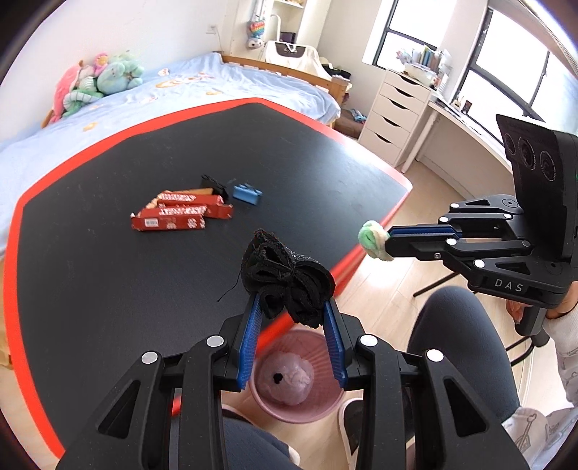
* **Distance (the pink waste bin at [325, 409], pixel [349, 380]) (centimeters):** 42
* **the pink waste bin at [325, 409] depth from viewpoint (centimeters):** 36
* **viewer distance to pixel [300, 92] (centimeters):** 81
* **pixel [387, 196] range from camera (centimeters):** 34
* **pixel [316, 114] distance from viewpoint (centimeters):** 80
* **pixel [349, 380] depth (centimeters):** 6
* **pixel [145, 113] observed depth (centimeters):** 53
